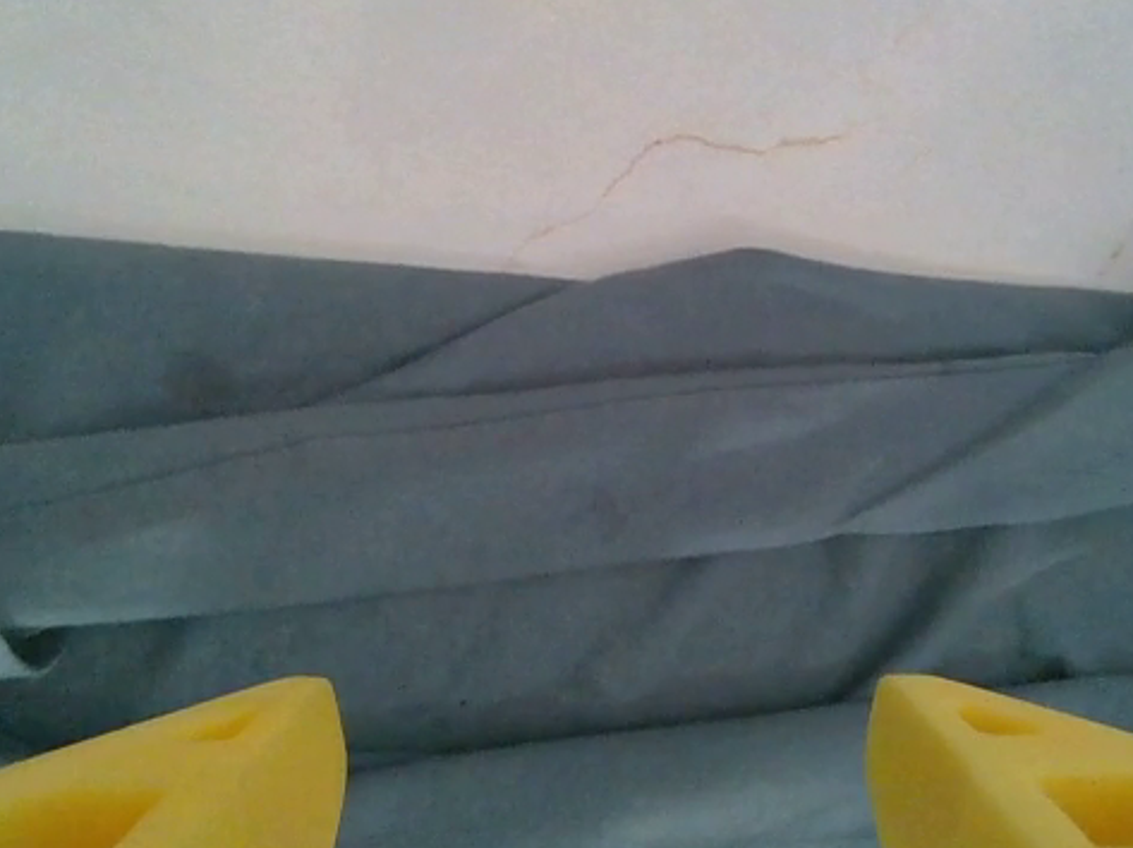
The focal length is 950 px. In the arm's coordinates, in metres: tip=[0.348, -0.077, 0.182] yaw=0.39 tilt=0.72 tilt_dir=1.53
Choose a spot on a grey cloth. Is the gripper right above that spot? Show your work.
Grey cloth: at (602, 542)
Where the gripper would land: (388, 627)
Gap right in the picture ≈ 0.059 m
Gap up in the picture ≈ 0.021 m
Picture right, in the arm's axes = (cos(yaw), sin(yaw)) = (cos(0.39), sin(0.39)) = (0.925, 0.380)
Picture up, in the arm's axes = (-sin(yaw), cos(yaw)) = (-0.380, 0.925)
Move = gap right · picture right + gap up · picture up = 0.059 · (0.925, 0.380) + 0.021 · (-0.380, 0.925) = (0.047, 0.042) m
Target = tip + move = (0.348, -0.077) + (0.047, 0.042) = (0.395, -0.035) m
Length of the move = √(0.047² + 0.042²) = 0.063 m
Lined up (within 0.02 m)? 0.063 ≥ 0.02, so no
